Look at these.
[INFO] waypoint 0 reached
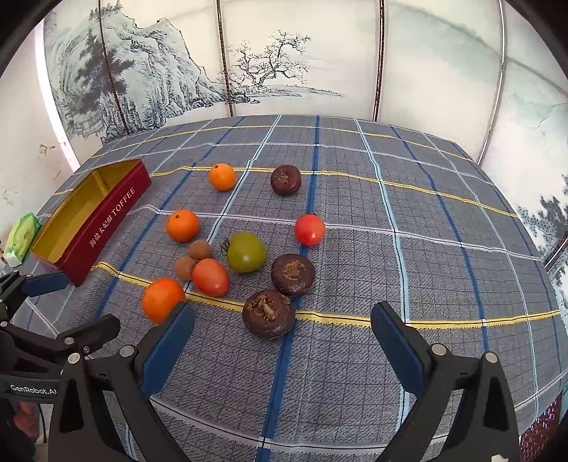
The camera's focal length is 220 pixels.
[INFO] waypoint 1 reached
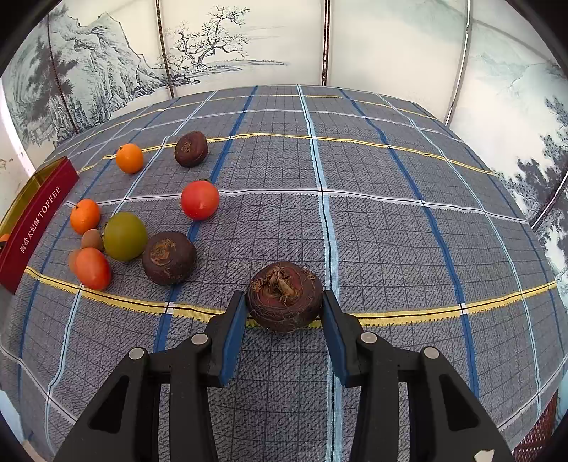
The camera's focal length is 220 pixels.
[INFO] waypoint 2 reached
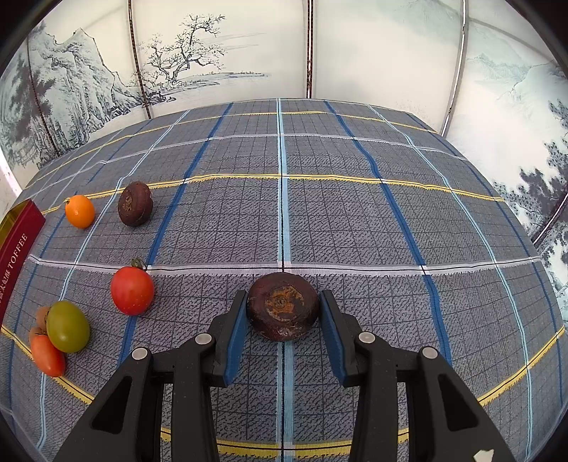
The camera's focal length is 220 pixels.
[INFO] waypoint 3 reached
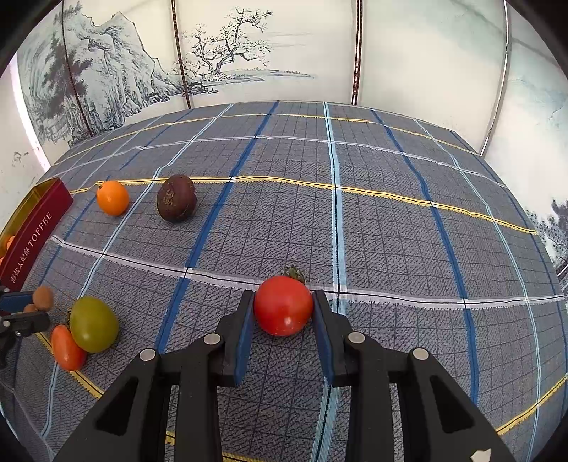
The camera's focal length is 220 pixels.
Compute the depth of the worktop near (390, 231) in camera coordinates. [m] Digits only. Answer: 0.162
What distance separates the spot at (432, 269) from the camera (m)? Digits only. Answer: 0.137
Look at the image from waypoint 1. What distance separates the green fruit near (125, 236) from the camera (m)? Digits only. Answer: 0.127
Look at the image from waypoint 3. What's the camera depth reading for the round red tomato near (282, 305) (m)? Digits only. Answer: 0.101
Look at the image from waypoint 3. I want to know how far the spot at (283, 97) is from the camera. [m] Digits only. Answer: 0.500
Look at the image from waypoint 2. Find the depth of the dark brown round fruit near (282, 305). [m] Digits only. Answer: 0.105
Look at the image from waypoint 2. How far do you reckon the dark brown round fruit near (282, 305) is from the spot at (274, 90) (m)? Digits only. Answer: 0.584
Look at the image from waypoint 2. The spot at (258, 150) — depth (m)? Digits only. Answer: 0.248
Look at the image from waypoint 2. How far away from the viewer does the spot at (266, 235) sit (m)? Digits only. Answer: 0.162
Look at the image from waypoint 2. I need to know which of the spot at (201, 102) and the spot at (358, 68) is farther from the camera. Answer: spot at (201, 102)
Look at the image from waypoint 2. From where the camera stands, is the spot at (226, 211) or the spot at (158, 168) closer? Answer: spot at (226, 211)
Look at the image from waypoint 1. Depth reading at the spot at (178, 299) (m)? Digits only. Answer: 0.127
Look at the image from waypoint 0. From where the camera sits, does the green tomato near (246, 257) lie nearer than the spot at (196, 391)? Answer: nope
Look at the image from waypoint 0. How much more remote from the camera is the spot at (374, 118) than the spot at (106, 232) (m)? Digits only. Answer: 0.341
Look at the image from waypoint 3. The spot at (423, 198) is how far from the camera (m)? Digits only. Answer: 0.190
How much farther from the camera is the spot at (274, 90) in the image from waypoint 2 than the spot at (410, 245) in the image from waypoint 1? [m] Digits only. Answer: 0.338
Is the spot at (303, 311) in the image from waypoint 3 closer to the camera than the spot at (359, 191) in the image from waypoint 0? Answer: yep
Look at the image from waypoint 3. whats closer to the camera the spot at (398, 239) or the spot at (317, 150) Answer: spot at (398, 239)
